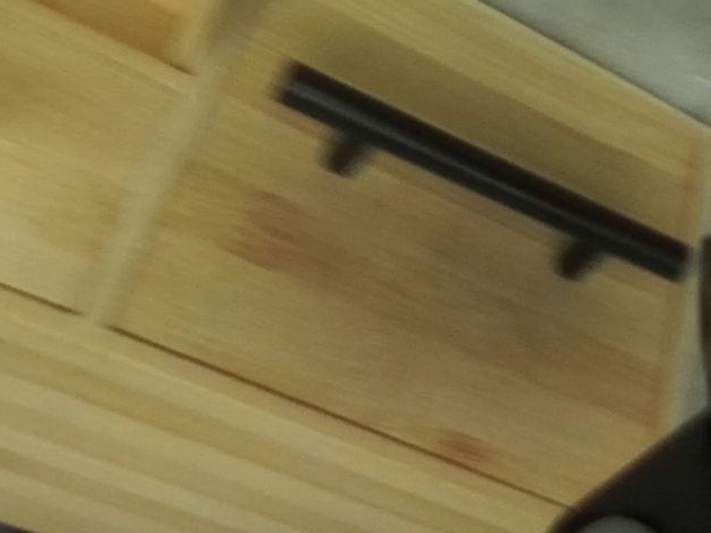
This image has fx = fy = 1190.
(1) How far is the surface at (x=651, y=253) to the surface at (x=90, y=11)?
A. 26 cm B. 18 cm
Solution: B. 18 cm
(2) How far off is the surface at (x=304, y=231) from whoever took this picture?
A. 35 cm B. 76 cm
Solution: A. 35 cm
(3) Would you say the surface at (x=320, y=162) lies more than 80 cm from where the camera is?
A. No B. Yes
Solution: A. No
(4) Report the depth value at the surface at (x=90, y=11).
A. 57 cm B. 38 cm
Solution: B. 38 cm
(5) Work out how far the surface at (x=651, y=253) is from the camera's viewpoint.
A. 35 cm B. 18 cm C. 139 cm D. 70 cm
Solution: A. 35 cm
(6) What is the Euclidean distance between the surface at (x=502, y=314) and the surface at (x=304, y=231)?
A. 10 cm B. 16 cm C. 4 cm D. 6 cm
Solution: D. 6 cm
